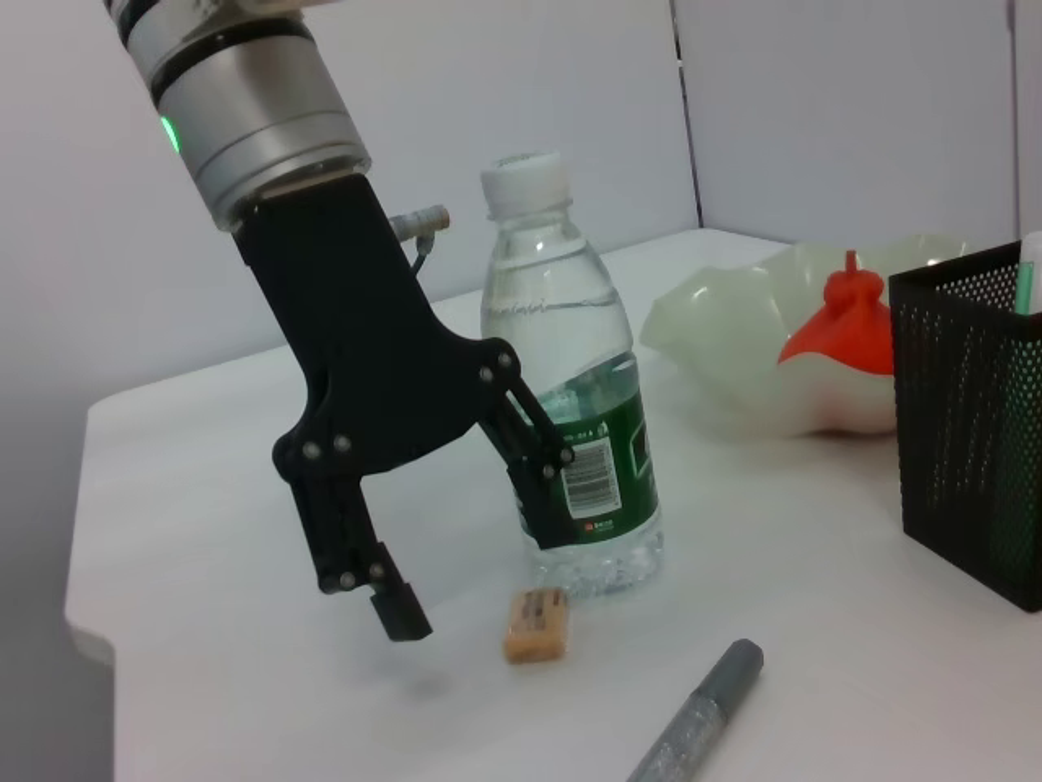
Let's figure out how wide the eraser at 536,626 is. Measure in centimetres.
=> Around 2.2 centimetres.
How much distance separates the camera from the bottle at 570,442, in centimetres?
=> Around 37.9 centimetres.
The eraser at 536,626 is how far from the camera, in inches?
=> Around 14.7 inches.
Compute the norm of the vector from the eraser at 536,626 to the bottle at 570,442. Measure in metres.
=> Around 0.071 metres.
